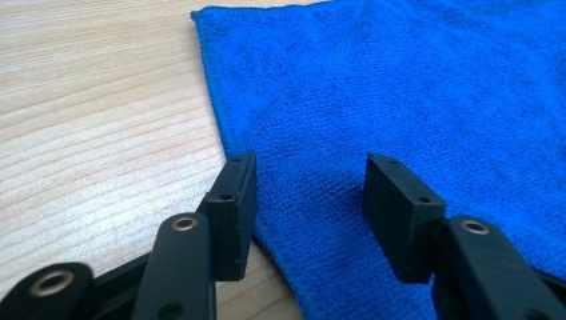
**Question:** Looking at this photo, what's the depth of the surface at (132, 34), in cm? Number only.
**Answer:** 16.3

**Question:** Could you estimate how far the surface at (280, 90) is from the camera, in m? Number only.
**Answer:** 0.138

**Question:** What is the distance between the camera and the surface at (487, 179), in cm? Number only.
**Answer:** 11.6

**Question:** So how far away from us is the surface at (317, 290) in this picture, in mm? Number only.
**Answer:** 87

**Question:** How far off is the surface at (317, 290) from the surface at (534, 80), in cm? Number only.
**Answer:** 17.5

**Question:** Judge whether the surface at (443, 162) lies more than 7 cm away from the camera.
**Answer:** yes

